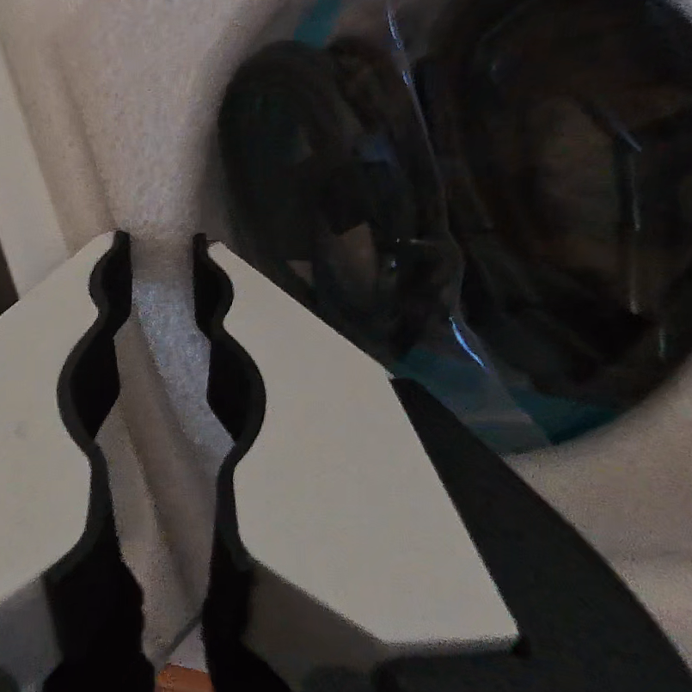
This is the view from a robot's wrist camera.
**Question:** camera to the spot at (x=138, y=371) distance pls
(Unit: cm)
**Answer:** about 14.5 cm

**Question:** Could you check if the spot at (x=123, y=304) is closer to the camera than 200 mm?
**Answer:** yes

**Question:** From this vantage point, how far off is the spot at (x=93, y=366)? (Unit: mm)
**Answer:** about 95 mm

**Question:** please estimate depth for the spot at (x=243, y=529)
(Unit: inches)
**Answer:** about 2.9 in

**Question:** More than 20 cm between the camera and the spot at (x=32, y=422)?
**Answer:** no

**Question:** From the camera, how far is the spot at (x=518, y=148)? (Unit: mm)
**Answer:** about 128 mm

